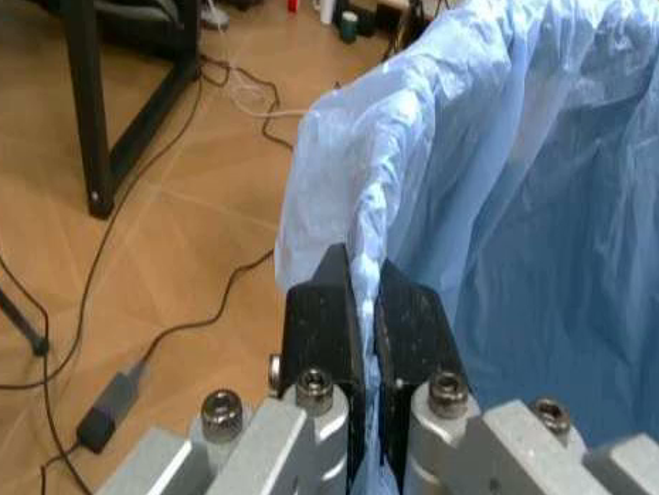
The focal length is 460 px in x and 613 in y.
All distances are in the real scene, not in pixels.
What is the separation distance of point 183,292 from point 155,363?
0.179 m

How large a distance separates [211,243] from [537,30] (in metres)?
1.191

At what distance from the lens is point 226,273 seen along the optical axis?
1224 millimetres

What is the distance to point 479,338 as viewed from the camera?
0.723 feet

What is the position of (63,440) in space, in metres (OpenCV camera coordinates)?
(-0.523, 0.284, 0.868)

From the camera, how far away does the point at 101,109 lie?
1110 mm

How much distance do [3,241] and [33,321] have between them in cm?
23.9

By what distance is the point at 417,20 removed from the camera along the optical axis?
2271mm

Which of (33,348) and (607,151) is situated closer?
(607,151)

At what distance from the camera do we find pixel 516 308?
21.6 cm

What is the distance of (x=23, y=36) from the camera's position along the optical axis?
67.95 inches

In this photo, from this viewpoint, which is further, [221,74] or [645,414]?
[221,74]

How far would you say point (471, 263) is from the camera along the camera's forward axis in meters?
0.204

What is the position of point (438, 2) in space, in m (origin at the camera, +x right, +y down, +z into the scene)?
(0.518, -0.869, 2.217)

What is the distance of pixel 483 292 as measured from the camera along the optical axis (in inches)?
8.35

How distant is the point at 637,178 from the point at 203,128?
1.564 metres

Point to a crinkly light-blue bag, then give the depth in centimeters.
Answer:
(576,199), 19.1 centimeters

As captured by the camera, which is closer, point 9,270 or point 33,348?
point 33,348
